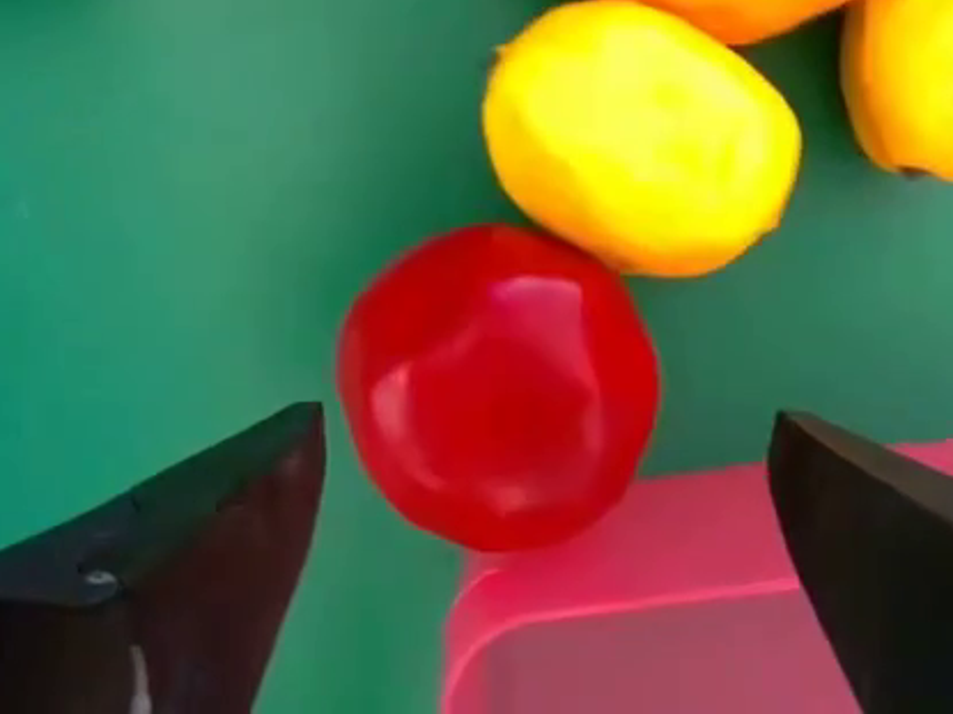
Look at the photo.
Q: What is the fruit @ 497,361's position relative to the fingertips, in the tool frame?
A: 6mm to the left, 1mm up, 25mm forward.
Q: Would the hand remain short of the small yellow lemon @ 639,125 following a 70mm forward move along its axis? Write 1 for yes and 0 for no.
A: 0
Q: which way to nudge the arm for the small yellow lemon @ 639,125, left or right
A: Right.
